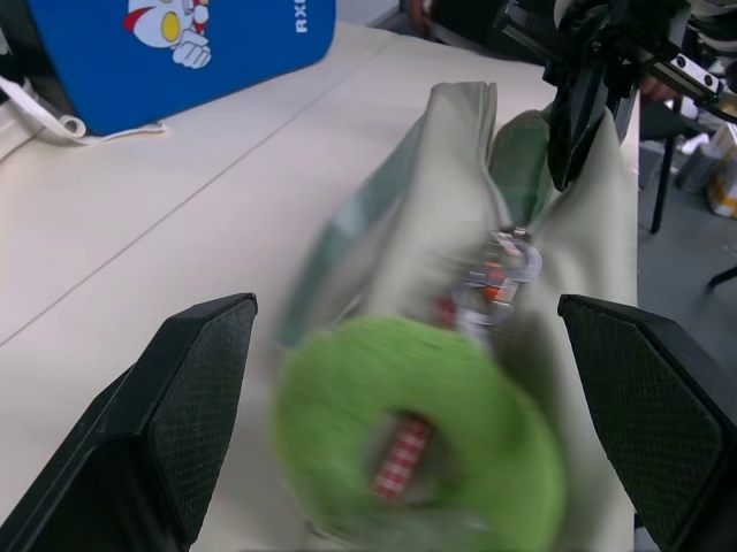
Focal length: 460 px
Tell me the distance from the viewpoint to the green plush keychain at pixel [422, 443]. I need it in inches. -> Somewhere near 4.3 inches.
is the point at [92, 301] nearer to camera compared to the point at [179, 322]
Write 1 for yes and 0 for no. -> 0
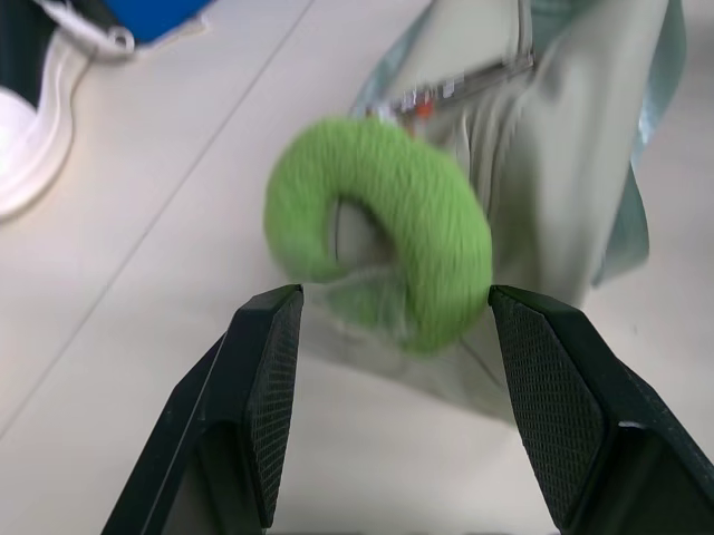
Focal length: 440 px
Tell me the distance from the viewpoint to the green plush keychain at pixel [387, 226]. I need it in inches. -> Somewhere near 3.9 inches.
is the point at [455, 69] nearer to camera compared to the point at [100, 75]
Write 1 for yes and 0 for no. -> 1
